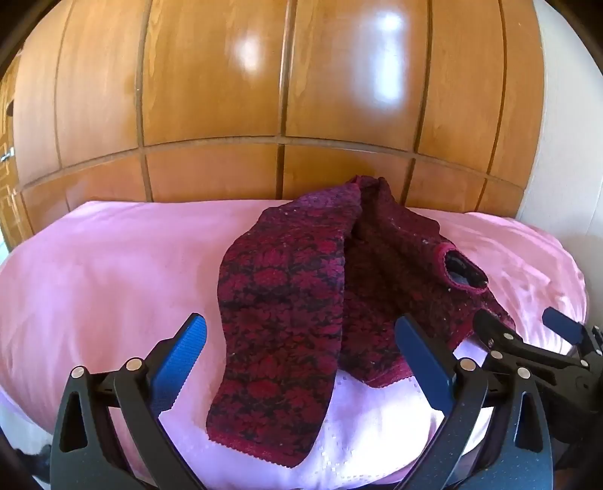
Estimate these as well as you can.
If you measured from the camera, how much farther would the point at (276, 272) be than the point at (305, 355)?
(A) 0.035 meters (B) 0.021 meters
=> (A) 0.035 meters
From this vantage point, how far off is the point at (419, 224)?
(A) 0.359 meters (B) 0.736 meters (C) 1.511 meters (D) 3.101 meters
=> (A) 0.359 meters
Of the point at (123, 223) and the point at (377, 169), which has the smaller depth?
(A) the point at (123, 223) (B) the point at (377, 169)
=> (A) the point at (123, 223)
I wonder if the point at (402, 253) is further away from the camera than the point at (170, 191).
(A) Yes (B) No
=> (B) No
